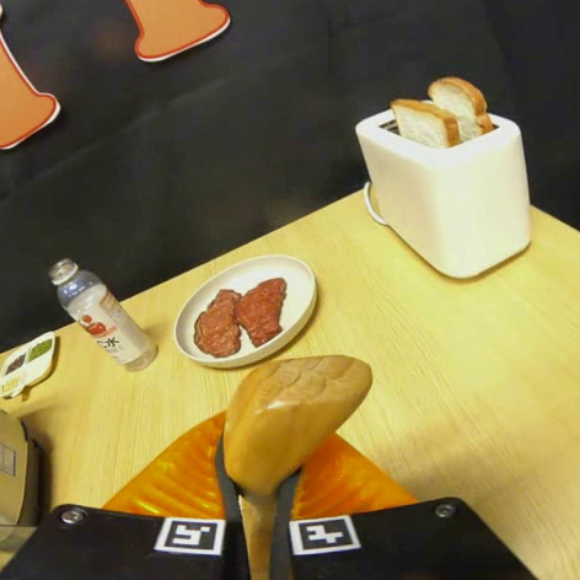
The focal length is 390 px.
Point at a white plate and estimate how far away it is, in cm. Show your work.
Position in the image: (268, 267)
Endpoints: (178, 347), (314, 279)
Size in the image = sqrt((314 - 178)^2 + (347 - 279)^2) = 152 px
True size: about 19.8 cm
Depth = focal length * true size / size in the image = 390 * 19.8 / 152 = 50.8 cm
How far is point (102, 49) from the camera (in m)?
0.522
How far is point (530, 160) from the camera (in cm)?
62.2
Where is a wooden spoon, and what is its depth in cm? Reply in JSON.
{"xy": [306, 408], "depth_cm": 9.0}
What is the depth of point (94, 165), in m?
0.615
